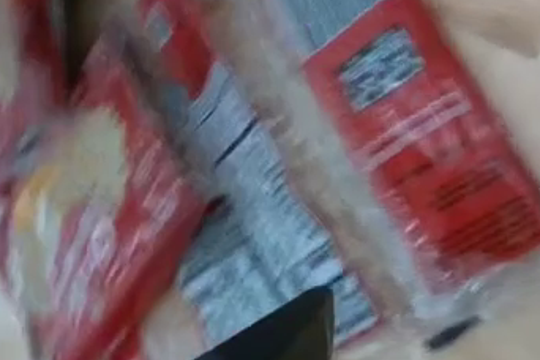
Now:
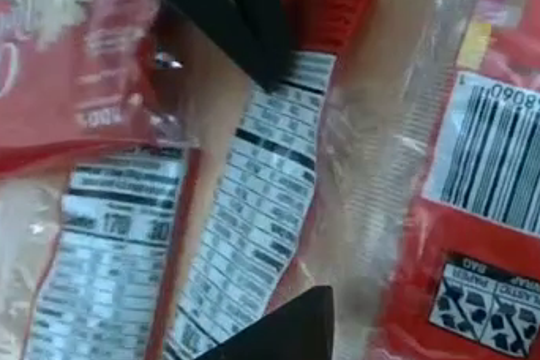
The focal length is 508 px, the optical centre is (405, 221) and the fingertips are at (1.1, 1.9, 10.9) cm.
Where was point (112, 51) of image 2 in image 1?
[149, 170]
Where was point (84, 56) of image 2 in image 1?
[137, 189]
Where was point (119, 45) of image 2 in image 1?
[149, 164]
